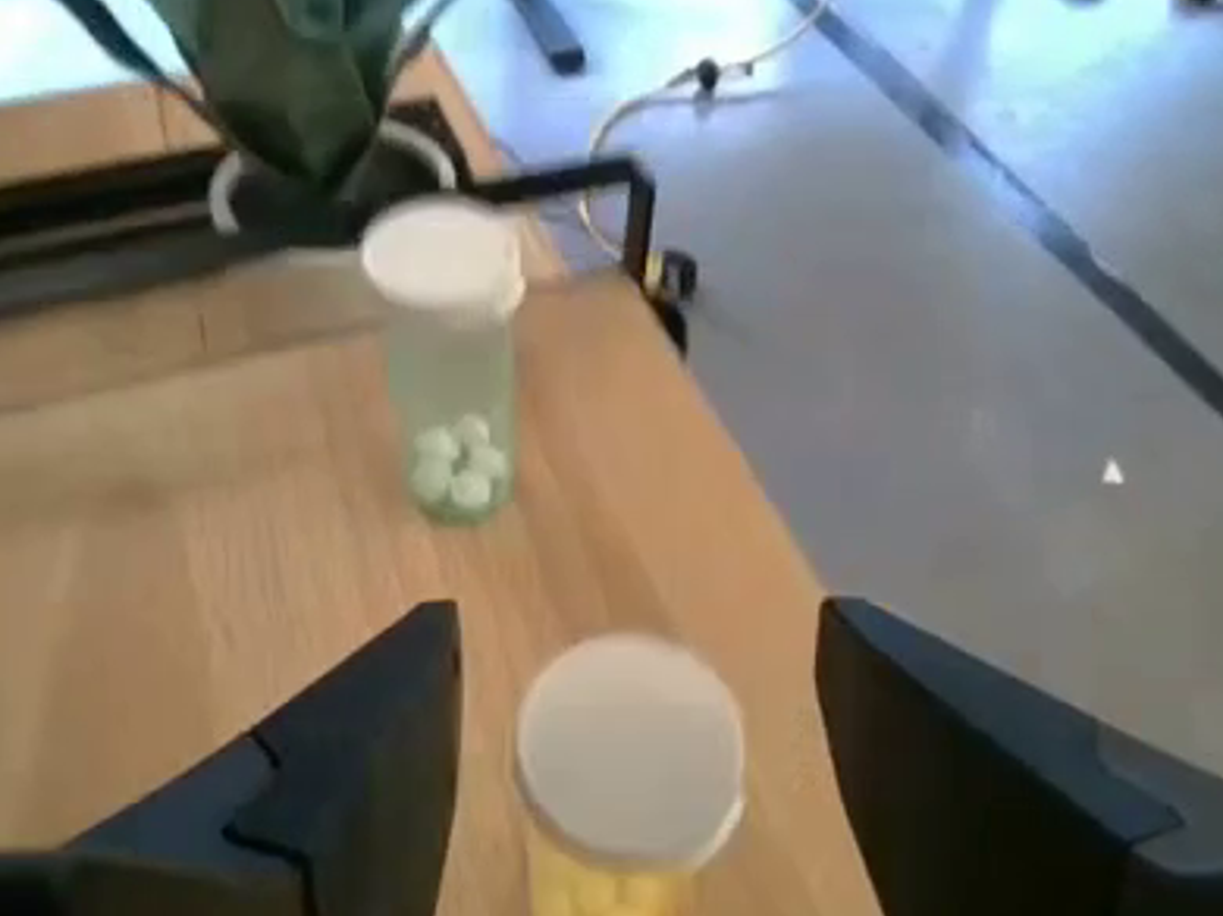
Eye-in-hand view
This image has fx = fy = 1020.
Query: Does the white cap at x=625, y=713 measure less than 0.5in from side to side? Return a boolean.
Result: false
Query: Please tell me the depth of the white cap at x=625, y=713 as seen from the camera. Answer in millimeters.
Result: approx. 115mm
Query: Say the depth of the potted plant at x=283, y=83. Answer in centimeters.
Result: approx. 32.8cm
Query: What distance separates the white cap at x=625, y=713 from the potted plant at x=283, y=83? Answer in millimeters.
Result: approx. 279mm
